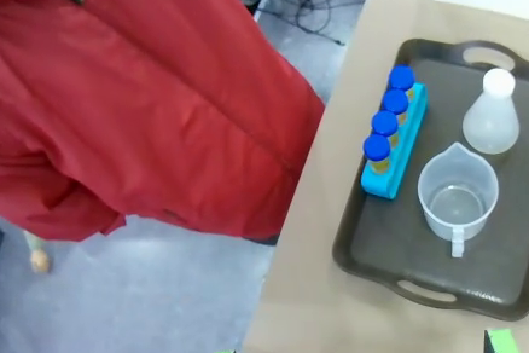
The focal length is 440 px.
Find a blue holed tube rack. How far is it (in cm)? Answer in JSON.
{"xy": [397, 121], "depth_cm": 54.4}
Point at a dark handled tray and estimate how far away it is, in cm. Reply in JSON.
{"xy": [387, 244], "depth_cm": 62.5}
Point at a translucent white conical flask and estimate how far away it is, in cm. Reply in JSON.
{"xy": [492, 126], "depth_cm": 55.0}
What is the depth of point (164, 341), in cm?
172.9
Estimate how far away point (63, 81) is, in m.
0.40
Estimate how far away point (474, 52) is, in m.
0.64
